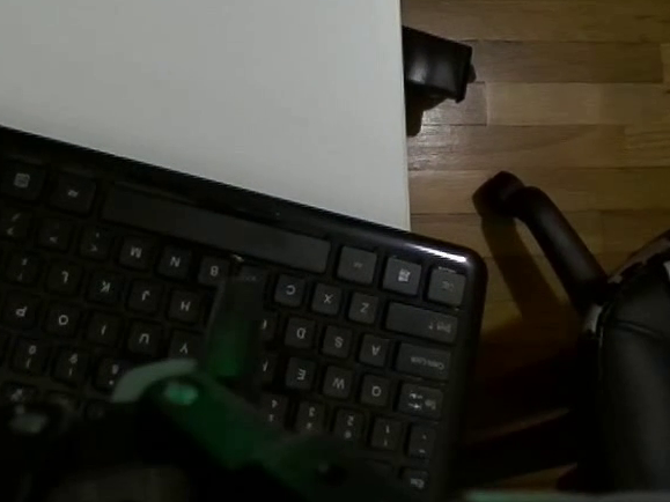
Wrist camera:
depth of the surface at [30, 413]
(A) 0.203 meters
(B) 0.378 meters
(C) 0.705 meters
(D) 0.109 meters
(D)
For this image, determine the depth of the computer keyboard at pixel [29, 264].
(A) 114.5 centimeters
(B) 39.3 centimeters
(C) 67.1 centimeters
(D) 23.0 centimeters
(B)
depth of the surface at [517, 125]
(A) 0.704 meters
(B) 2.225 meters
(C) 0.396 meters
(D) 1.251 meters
(D)
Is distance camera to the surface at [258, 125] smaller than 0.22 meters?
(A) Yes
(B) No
(B)
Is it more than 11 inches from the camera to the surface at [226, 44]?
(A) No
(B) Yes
(B)
